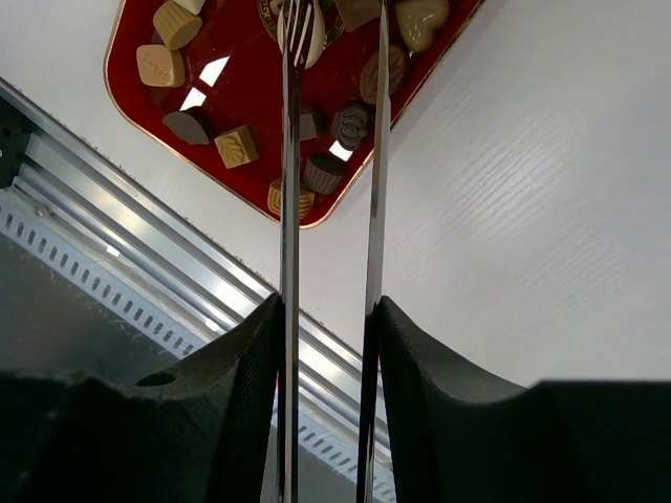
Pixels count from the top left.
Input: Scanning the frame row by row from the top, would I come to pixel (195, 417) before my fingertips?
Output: No.
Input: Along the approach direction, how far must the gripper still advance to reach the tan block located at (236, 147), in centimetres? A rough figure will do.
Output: 13 cm.
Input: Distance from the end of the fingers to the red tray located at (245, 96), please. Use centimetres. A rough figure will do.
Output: 17 cm.
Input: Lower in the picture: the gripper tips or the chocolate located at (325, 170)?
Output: The gripper tips.
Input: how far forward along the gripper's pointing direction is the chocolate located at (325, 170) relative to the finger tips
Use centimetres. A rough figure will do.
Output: 12 cm.
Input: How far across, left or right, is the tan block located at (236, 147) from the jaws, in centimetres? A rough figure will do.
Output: Left: 6 cm.
